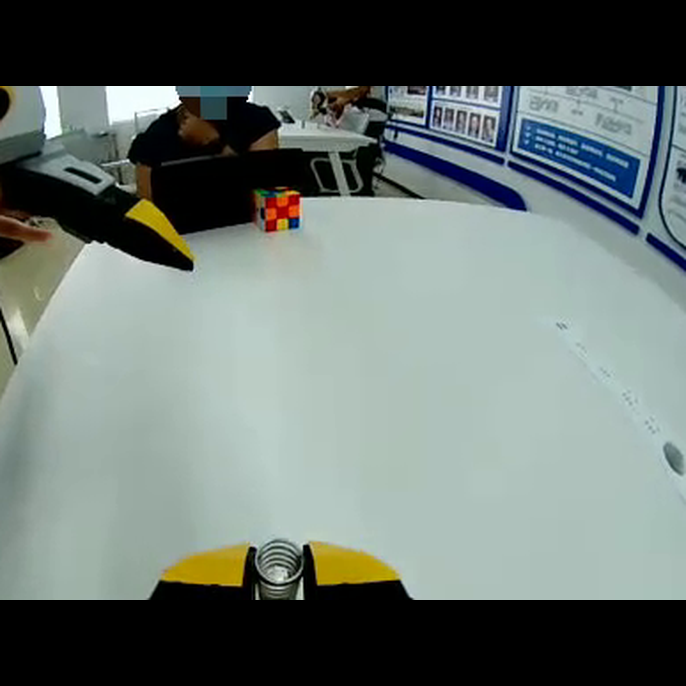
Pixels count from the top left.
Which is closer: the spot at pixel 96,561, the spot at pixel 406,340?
the spot at pixel 96,561
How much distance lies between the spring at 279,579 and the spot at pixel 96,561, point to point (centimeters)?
12.8 centimeters
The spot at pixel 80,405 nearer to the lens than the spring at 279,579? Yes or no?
no
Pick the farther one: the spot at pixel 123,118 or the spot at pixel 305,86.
the spot at pixel 305,86
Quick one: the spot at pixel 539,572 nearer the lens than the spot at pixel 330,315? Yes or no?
yes
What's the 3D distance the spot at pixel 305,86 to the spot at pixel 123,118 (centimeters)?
217.0 centimeters
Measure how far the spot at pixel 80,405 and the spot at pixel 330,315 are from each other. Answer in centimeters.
23.6 centimeters
